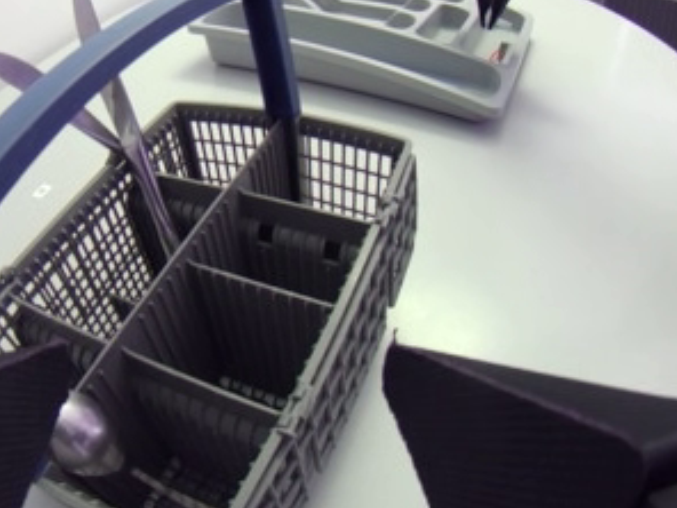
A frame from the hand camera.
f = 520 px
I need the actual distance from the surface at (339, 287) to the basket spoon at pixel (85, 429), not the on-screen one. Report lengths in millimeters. About 139 millimeters apart.
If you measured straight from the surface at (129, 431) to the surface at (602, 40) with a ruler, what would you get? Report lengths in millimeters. They're about 766 millimeters apart.
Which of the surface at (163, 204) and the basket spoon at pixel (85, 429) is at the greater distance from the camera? Looks like the surface at (163, 204).
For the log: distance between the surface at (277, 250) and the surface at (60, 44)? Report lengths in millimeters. roughly 663 millimeters
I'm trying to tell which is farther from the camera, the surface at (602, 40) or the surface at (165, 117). The surface at (602, 40) is the farther one.
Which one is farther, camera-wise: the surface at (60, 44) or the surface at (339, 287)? The surface at (60, 44) is the more distant one.
